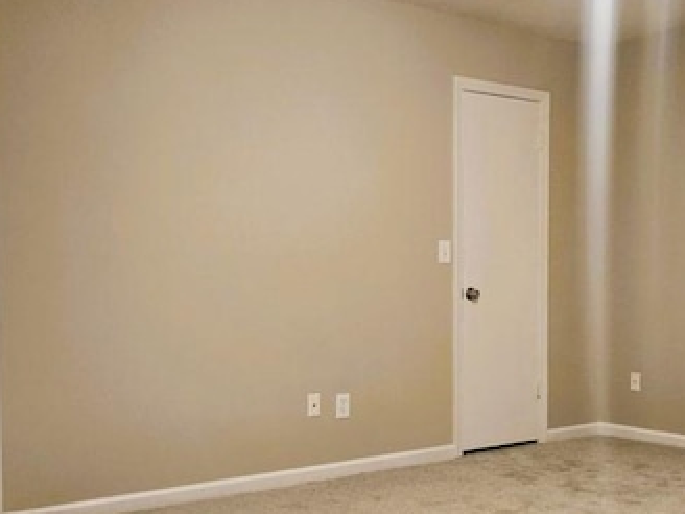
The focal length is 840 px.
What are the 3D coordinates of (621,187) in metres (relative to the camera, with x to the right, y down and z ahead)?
(1.78, -0.45, 5.23)

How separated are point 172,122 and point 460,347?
198cm

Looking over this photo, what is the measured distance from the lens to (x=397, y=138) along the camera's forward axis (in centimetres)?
456

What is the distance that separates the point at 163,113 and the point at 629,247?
116 inches

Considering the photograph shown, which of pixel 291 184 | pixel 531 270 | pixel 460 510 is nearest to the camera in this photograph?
pixel 460 510

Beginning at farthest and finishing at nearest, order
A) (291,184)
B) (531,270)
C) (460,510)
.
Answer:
(531,270), (291,184), (460,510)

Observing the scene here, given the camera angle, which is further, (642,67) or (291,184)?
(642,67)

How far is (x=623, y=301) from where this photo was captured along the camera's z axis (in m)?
5.18

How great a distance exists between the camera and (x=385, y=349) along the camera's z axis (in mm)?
4473

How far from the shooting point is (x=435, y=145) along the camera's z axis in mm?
4693

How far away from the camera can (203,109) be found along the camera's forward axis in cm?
399

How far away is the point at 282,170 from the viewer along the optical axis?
419 cm

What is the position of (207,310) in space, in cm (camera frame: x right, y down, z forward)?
(-61, 25, 397)

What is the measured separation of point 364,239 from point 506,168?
1.10m

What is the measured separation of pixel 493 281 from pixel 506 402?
738 mm

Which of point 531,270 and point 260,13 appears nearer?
point 260,13

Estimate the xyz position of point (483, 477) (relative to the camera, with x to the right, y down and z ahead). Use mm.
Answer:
(720, 1128, 4169)

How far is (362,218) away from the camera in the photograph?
443cm

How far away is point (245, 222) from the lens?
13.4ft

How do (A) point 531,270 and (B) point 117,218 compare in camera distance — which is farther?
(A) point 531,270

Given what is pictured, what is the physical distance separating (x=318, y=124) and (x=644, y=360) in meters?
2.50

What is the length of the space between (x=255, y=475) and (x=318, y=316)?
2.74ft

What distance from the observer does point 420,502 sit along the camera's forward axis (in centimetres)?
372
